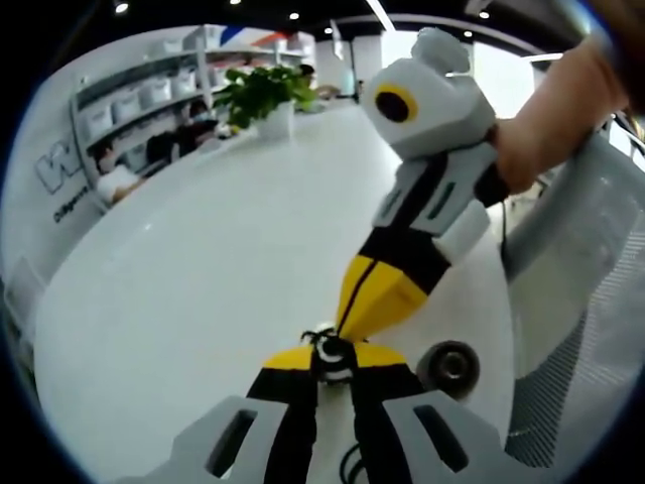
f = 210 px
Identify whichever of pixel (x=178, y=235) and pixel (x=327, y=327) lies farther from the camera. Answer: Pixel (x=178, y=235)
Camera-to-pixel (x=225, y=351) range in m? Answer: 0.141 meters
Estimate the camera's range to pixel (x=329, y=67). In m, please. Answer: 3.509 meters
Which is farther from the spot the photo was taken from, pixel (x=377, y=146) or pixel (x=457, y=355)? Answer: Pixel (x=377, y=146)
What is the Euclidean distance between pixel (x=178, y=235) and pixel (x=329, y=67) in m? Answer: 5.147 meters
what is distance of pixel (x=380, y=289) to the camera
In m, please. Answer: 0.100 meters
